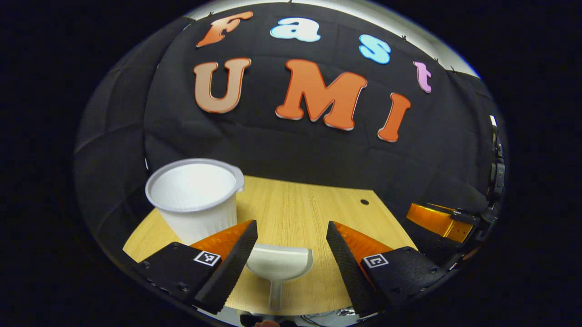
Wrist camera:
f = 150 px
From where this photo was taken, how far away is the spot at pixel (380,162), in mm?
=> 466
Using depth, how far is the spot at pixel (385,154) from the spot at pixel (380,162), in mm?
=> 43
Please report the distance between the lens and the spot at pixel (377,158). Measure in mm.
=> 463
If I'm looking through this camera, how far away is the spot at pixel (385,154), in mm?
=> 446
